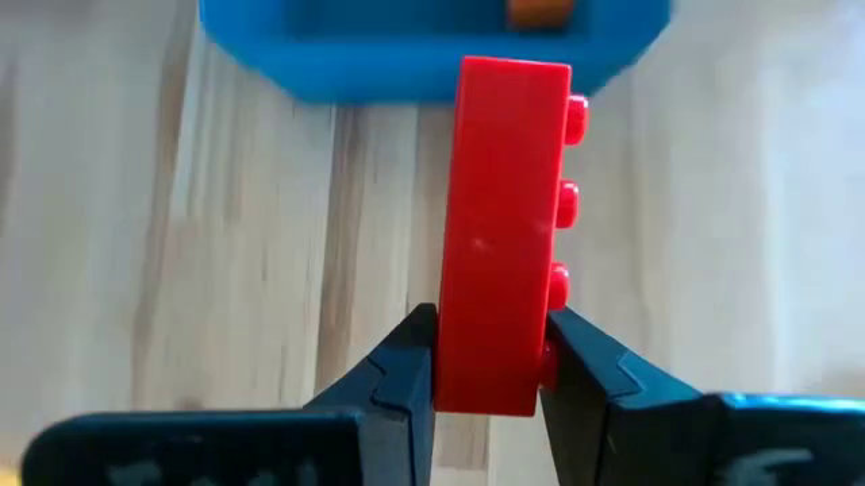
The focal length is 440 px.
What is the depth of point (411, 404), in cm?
6.2
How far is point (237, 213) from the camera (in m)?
0.233
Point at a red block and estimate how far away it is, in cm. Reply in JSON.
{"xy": [521, 115], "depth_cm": 7.7}
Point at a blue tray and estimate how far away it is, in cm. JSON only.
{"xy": [349, 51], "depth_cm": 17.3}
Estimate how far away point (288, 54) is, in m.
0.176
